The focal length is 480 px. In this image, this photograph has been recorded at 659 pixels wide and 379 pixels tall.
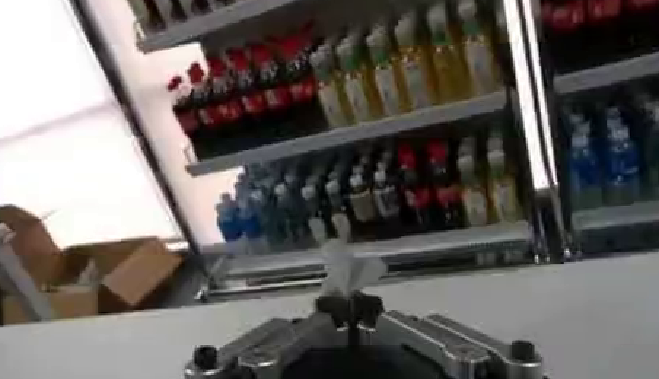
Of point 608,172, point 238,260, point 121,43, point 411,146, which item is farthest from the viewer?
point 121,43

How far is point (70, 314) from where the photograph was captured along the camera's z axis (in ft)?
7.046

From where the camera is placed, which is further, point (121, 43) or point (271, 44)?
point (121, 43)

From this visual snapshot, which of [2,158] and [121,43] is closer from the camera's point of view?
[121,43]

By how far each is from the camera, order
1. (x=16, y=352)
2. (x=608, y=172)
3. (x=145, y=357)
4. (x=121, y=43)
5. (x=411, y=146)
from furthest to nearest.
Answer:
(x=121, y=43)
(x=411, y=146)
(x=608, y=172)
(x=16, y=352)
(x=145, y=357)

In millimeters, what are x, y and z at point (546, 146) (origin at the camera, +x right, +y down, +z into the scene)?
(447, -88, 989)

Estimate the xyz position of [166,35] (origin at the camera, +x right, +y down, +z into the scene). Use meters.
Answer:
(-0.420, -0.396, 1.261)

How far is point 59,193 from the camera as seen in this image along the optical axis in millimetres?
2557

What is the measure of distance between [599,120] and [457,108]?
353mm

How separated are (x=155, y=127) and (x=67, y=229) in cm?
97.1

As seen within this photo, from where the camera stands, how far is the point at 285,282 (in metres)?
1.318

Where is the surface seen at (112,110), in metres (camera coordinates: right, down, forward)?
(-0.984, -0.359, 2.214)

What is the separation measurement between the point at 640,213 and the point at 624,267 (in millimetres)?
788

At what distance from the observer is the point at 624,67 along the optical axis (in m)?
0.954

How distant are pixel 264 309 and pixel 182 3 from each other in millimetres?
1002

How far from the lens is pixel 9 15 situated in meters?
2.136

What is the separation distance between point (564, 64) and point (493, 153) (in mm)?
247

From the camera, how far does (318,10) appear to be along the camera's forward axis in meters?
1.435

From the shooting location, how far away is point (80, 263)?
2543mm

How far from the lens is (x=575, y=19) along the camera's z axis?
0.968m

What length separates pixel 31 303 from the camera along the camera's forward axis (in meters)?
1.272

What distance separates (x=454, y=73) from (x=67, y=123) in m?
1.964

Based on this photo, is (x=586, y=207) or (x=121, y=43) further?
(x=121, y=43)
